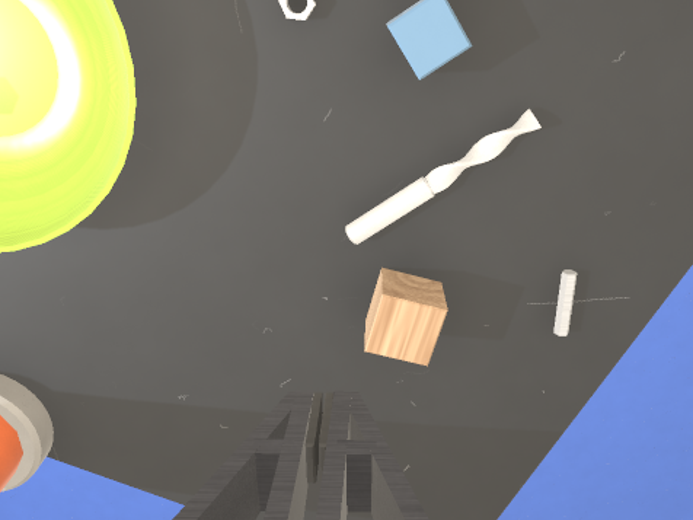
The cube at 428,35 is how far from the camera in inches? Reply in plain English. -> Estimated at 11.6 inches.
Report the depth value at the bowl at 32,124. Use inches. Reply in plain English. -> It's roughly 13.7 inches from the lens.
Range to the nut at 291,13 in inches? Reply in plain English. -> Roughly 12.4 inches from the viewpoint.
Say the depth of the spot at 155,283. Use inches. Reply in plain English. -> Looks like 15.3 inches.
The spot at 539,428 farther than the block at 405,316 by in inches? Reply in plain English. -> Around 2.9 inches deeper.
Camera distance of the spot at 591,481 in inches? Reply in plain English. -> Close to 61.9 inches.
